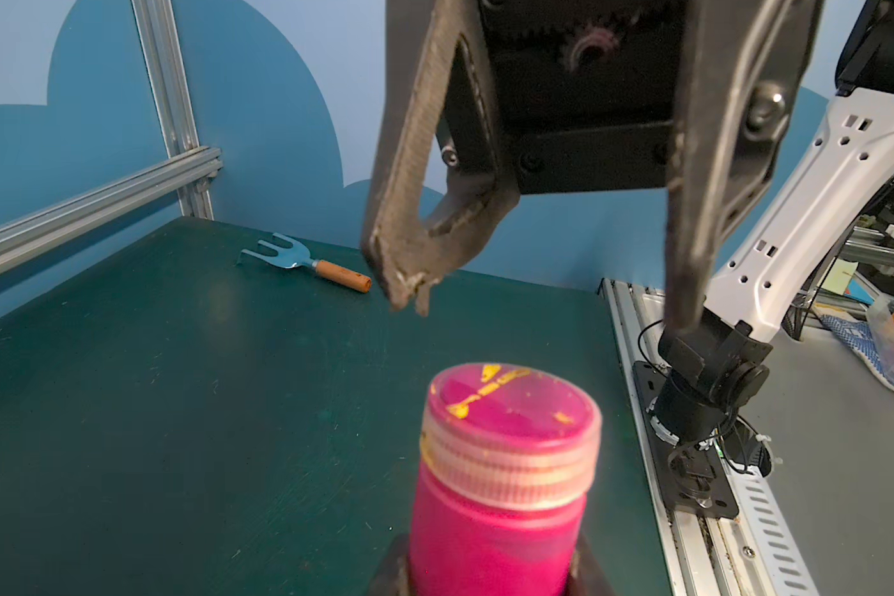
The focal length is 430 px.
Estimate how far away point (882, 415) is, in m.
0.570
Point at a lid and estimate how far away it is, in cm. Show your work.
Position in the image: (511, 430)
Edges: (422, 423), (597, 451)
Size in the image = sqrt((597 - 422)^2 + (451 - 423)^2) = 177 px
Real size ≈ 3.2 cm
Depth = focal length * real size / size in the image = 430 * 3.2 / 177 = 7.8 cm
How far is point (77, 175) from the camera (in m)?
0.521
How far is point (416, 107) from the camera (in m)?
0.091
